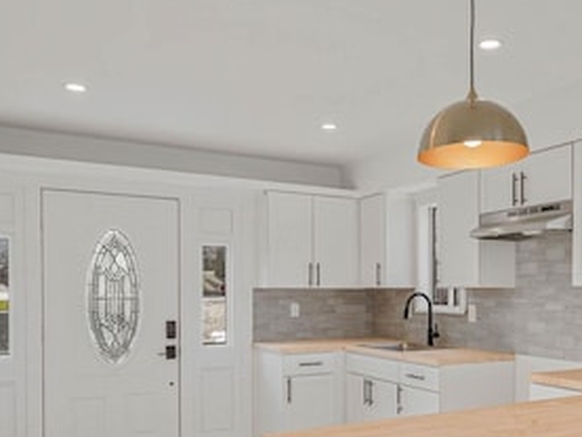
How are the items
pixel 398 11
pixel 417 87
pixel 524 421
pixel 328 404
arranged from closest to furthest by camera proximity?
pixel 524 421 < pixel 398 11 < pixel 417 87 < pixel 328 404

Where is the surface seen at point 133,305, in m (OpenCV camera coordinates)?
(-1.16, 0.68, 5.05)

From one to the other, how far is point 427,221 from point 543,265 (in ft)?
4.61

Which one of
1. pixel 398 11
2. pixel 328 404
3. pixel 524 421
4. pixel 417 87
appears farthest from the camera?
pixel 328 404

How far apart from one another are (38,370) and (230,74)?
2630 millimetres

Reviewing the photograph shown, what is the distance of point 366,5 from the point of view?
2.64 m

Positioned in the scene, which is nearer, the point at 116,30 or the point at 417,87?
the point at 116,30

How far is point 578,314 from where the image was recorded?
358cm

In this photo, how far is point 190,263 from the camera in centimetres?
522

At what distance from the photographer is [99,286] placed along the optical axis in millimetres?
4989

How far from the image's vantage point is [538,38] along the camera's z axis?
9.25ft

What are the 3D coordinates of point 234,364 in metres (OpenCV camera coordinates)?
(-0.45, 1.21, 5.29)

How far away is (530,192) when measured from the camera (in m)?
3.56

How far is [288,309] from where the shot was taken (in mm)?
5543

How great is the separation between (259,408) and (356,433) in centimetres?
361

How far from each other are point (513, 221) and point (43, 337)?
132 inches

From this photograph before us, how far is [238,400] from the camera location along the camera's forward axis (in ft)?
17.3

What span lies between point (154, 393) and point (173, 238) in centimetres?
121

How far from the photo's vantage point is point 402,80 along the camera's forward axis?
3.52 m

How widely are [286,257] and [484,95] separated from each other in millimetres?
2247

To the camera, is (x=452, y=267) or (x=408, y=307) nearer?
(x=452, y=267)

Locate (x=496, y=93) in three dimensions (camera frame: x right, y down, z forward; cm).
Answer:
(118, -71, 360)

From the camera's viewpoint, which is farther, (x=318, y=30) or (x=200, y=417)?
(x=200, y=417)
